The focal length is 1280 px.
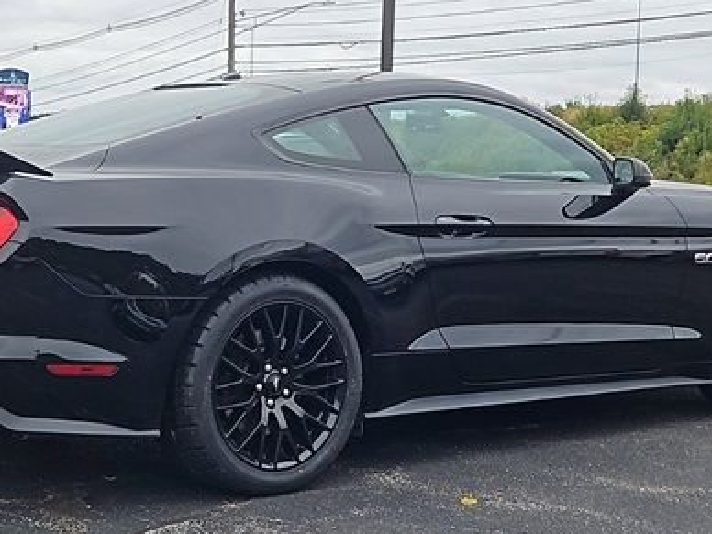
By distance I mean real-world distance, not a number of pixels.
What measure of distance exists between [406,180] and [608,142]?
41869mm

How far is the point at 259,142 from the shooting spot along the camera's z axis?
4.37 m

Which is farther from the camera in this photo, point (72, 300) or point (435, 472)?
point (435, 472)

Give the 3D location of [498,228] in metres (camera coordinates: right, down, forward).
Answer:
(0.52, -0.14, 4.71)

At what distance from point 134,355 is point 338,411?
0.79m

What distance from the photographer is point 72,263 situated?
12.4 ft

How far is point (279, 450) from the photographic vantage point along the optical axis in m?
4.21

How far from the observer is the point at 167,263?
3.91 m

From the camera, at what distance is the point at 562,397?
4.99m

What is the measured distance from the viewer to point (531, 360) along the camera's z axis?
485 cm

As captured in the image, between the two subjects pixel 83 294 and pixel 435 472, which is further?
pixel 435 472

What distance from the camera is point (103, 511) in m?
3.95

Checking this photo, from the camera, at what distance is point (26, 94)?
23701 millimetres

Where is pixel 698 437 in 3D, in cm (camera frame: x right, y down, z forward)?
(137, 68, 520)

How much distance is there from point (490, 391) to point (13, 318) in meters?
1.87

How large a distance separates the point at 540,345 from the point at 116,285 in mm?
1763

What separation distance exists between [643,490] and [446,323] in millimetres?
873

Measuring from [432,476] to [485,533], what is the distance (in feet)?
2.19

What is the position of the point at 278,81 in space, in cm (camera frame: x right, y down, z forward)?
(-30, -70, 487)

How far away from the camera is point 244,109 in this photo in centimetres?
448
